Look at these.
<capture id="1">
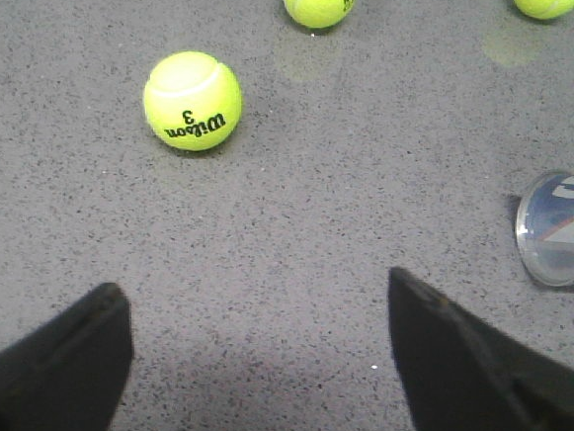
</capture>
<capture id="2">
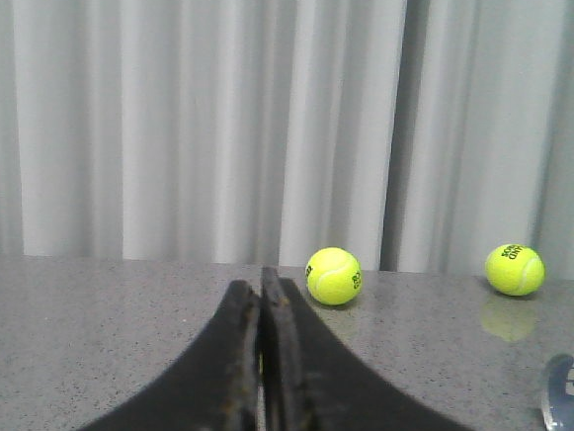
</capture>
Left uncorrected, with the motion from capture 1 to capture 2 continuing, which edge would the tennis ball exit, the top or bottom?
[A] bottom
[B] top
A
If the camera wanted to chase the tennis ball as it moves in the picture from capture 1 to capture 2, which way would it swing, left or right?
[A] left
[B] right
B
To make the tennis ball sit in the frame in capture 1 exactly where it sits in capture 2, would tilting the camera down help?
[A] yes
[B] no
B
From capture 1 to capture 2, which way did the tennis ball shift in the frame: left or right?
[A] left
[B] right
B
